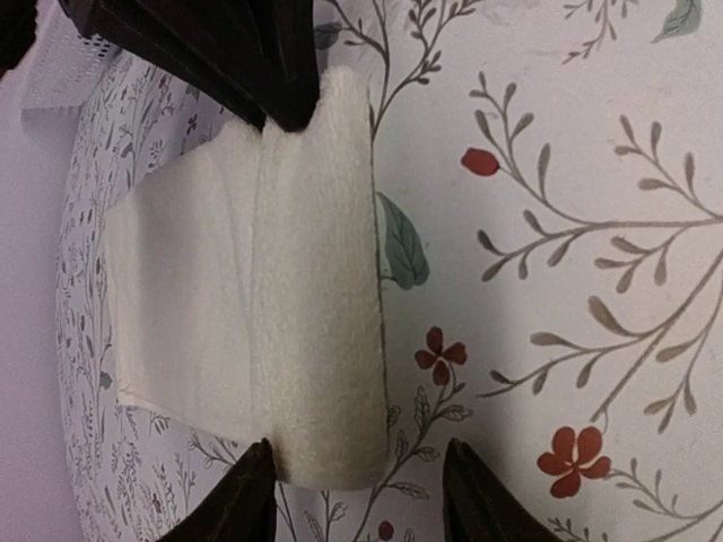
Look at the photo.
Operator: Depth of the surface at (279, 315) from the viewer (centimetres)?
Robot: 11cm, roughly.
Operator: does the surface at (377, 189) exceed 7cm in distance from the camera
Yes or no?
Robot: yes
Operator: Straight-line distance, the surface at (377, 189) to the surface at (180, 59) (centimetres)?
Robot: Estimated: 8cm.
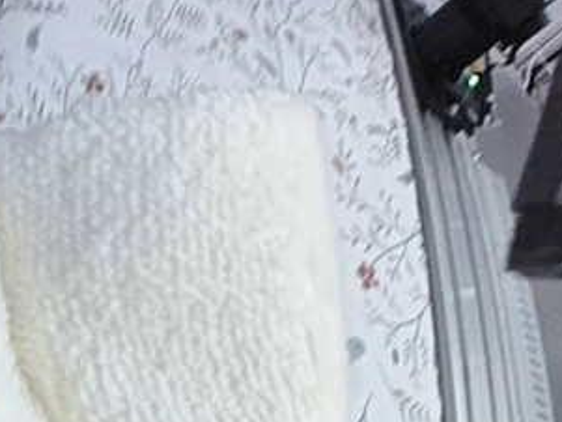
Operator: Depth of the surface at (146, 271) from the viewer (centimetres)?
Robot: 6cm, roughly.
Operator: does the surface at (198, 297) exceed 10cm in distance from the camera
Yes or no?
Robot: no
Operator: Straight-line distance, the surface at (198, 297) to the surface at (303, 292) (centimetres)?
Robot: Estimated: 1cm.
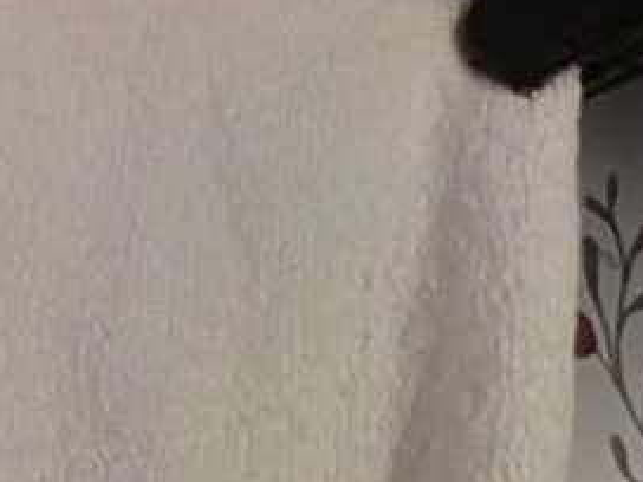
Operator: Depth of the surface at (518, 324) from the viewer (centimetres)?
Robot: 10cm, roughly.
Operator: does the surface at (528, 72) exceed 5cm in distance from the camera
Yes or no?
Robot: yes
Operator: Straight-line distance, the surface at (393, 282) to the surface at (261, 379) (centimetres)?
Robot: Estimated: 2cm.
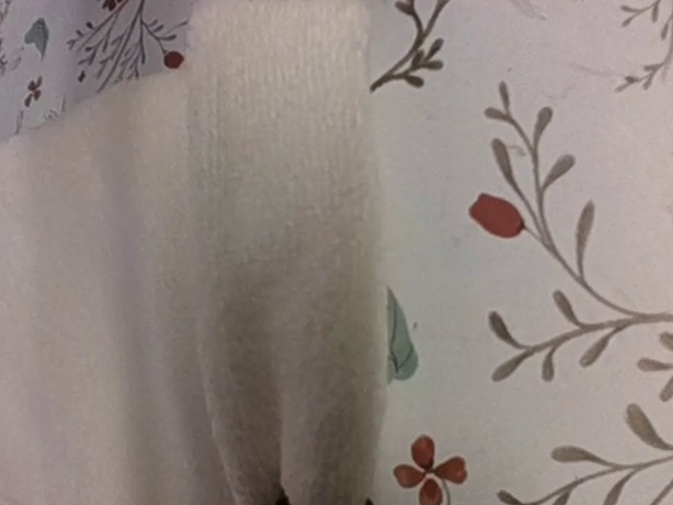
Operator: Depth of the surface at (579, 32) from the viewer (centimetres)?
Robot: 9cm, roughly.
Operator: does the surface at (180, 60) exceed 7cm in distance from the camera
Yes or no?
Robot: yes
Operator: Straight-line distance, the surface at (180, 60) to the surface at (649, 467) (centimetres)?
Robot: Estimated: 15cm.
